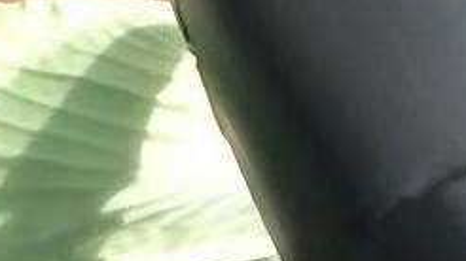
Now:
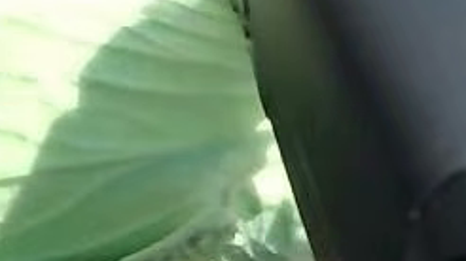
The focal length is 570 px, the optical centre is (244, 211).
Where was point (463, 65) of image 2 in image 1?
moved
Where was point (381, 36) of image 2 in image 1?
moved
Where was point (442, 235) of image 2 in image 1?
on the gripper
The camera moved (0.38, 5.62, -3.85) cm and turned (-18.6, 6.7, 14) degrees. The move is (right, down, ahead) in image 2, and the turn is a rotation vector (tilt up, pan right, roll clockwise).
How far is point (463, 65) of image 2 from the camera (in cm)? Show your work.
Same point in image 1: it moved, so can't triangulate
Estimated depth ~ 5.8 cm
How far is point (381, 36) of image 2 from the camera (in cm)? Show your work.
Same point in image 1: it moved, so can't triangulate
Estimated depth ~ 6.1 cm
